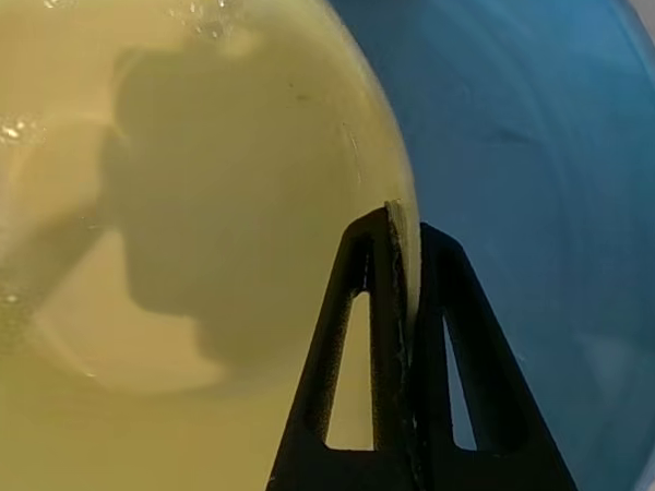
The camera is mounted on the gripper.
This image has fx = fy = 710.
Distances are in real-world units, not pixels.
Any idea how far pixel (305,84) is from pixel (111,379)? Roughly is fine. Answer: 89 mm.
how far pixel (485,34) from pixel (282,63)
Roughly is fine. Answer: 47 mm.
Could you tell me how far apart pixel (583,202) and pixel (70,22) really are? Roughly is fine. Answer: 122 mm.
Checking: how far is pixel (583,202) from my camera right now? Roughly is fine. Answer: 167 mm.
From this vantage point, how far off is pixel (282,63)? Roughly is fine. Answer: 154 mm.
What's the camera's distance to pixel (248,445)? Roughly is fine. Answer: 171 mm.
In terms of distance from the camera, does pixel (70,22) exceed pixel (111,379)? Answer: No.
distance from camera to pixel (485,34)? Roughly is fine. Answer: 163 mm.
